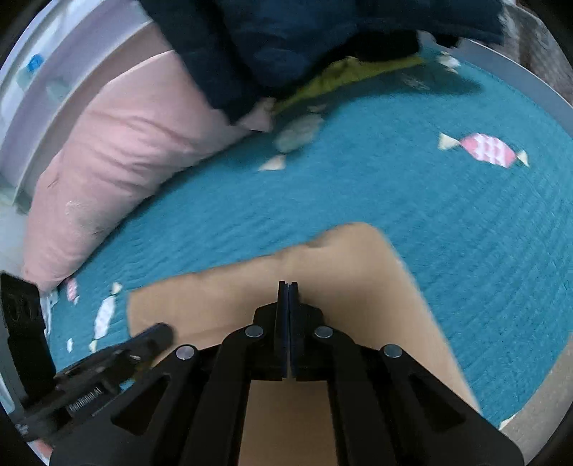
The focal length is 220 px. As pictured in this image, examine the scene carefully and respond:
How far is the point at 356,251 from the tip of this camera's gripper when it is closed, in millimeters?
56

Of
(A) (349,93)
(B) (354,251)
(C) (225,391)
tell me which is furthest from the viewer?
(A) (349,93)

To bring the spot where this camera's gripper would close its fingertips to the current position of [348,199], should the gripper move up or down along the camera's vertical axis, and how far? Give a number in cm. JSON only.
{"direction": "up", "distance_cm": 7.8}

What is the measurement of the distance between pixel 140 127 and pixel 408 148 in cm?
42.8

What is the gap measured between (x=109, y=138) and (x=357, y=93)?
49.8 cm

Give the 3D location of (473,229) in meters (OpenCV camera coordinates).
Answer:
(0.211, -0.004, 0.182)

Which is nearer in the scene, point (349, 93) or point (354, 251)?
point (354, 251)

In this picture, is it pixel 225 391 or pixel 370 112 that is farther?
pixel 370 112

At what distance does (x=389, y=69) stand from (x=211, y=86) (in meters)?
0.428

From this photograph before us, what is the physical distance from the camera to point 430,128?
0.272 meters

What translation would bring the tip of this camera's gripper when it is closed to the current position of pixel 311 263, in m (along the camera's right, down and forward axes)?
(0.015, -0.016, 0.017)

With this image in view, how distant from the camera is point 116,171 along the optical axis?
0.309 metres

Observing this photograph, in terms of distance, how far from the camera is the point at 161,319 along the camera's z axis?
5.72 inches

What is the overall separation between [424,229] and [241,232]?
0.225 meters

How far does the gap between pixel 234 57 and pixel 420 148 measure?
272 millimetres

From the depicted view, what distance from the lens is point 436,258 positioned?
0.615ft

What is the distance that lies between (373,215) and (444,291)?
11.6 centimetres

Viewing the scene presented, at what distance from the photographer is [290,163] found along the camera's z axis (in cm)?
32.6

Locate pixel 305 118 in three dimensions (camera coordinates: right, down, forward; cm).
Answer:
(3.6, -21.7, 37.9)

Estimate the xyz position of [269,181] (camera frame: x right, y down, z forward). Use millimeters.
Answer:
(-25, -76, 320)

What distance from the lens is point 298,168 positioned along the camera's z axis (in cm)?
31.4

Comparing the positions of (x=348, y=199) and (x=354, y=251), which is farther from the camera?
(x=348, y=199)

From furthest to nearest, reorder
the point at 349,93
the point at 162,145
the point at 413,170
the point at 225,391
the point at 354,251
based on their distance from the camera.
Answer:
the point at 349,93 > the point at 162,145 > the point at 413,170 > the point at 354,251 > the point at 225,391

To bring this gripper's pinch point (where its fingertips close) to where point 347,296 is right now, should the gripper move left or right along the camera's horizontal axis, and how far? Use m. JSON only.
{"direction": "right", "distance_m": 0.038}

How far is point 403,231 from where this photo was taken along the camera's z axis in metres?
0.216

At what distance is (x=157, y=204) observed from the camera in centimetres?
40.3

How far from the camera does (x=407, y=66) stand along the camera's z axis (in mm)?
374
